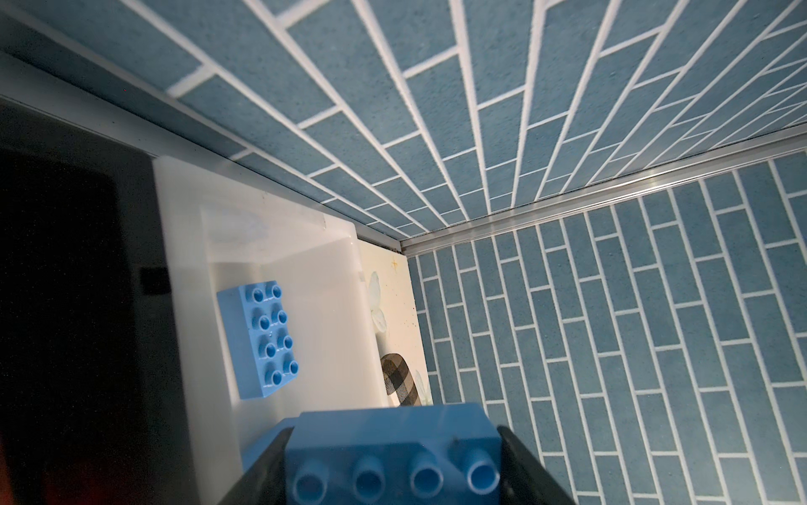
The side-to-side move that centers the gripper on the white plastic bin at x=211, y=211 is 64 millimeters to the left.
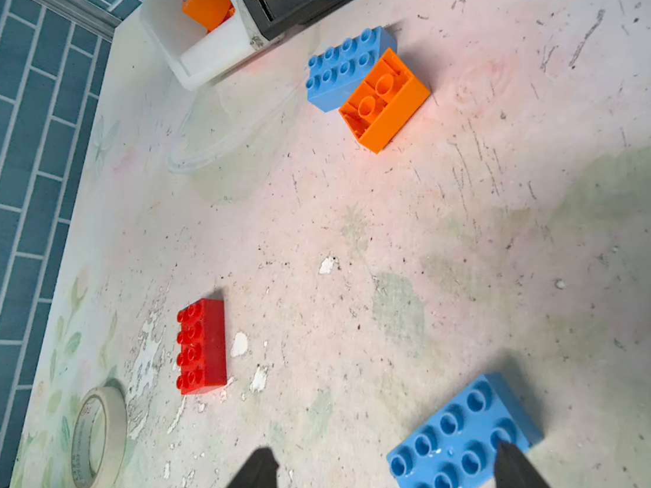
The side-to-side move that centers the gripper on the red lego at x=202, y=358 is 132 millimeters to the left.
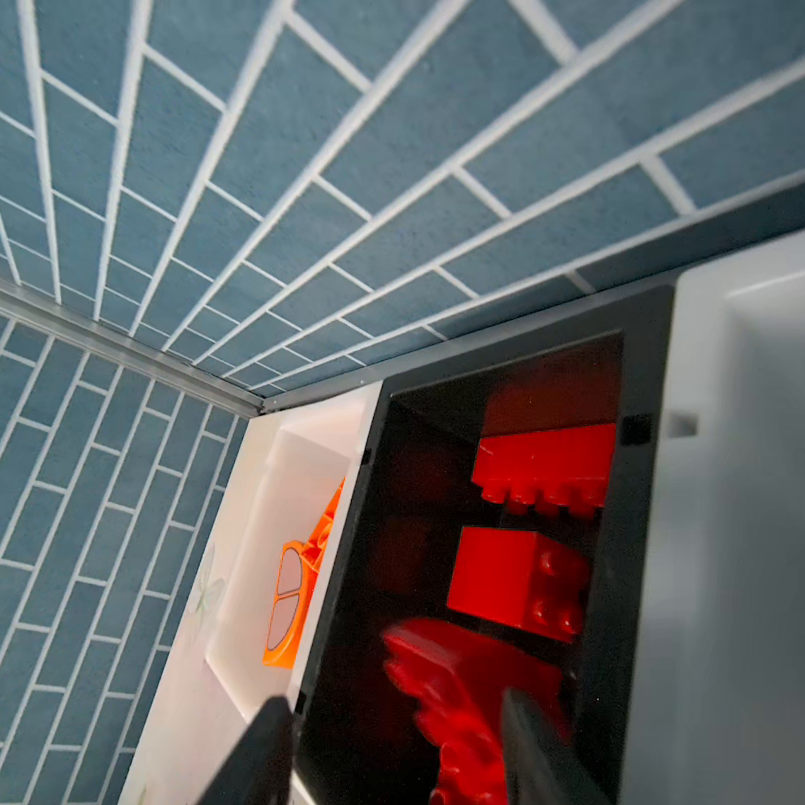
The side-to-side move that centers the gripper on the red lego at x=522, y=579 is 48 millimeters to the right.
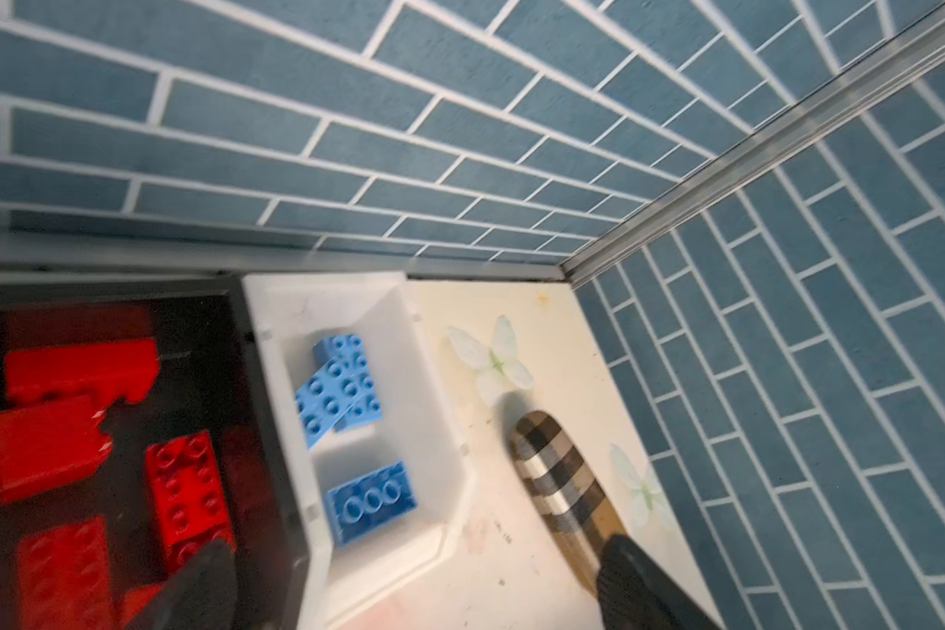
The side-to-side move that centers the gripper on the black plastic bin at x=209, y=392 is 120 millimeters to the left.
